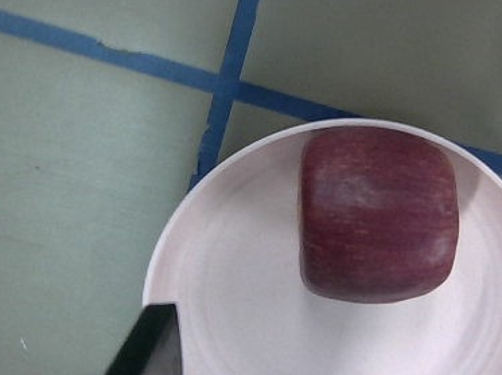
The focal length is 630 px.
Query: Is the apple's width under 5 inches? Write 1 for yes and 0 for no.
Result: 1
Query: What depth would a depth sensor at the camera report for the apple, in inches? No need to be exact. Say it as you would aloud.
Result: nine inches
